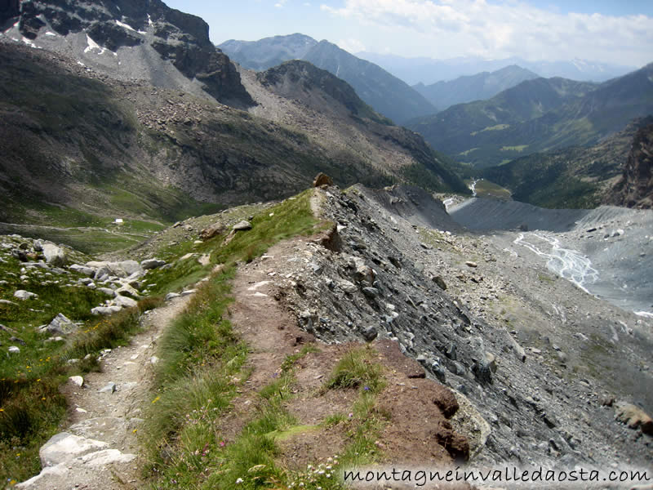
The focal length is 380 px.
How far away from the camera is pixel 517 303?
50.3 meters

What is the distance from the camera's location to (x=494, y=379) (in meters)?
22.8

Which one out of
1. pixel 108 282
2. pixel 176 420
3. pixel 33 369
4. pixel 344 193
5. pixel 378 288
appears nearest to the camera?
pixel 176 420

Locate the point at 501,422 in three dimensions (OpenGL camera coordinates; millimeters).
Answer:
(7652, -7759, -16578)

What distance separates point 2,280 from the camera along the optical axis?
19562 millimetres

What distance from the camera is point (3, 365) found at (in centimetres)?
1252

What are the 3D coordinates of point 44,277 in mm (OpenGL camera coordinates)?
(-16496, -1886, -22188)

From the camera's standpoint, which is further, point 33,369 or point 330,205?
point 330,205

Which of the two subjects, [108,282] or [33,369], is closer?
[33,369]

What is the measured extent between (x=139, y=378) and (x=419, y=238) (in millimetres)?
61711

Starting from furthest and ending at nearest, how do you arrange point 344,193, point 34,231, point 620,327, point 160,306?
point 34,231
point 620,327
point 344,193
point 160,306

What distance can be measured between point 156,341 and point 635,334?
68740 mm

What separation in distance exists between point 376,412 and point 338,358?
275 centimetres

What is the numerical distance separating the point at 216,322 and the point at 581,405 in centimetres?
3469

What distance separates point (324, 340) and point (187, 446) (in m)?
6.08

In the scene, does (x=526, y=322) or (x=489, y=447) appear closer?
(x=489, y=447)

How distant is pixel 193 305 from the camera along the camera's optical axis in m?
13.1

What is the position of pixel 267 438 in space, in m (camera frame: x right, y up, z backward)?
(-1.06, -3.48, -6.80)

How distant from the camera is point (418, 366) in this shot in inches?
373

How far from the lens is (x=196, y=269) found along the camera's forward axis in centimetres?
2511

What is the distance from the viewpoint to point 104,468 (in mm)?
7602

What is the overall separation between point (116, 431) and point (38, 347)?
319 inches

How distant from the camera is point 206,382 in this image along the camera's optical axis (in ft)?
29.5
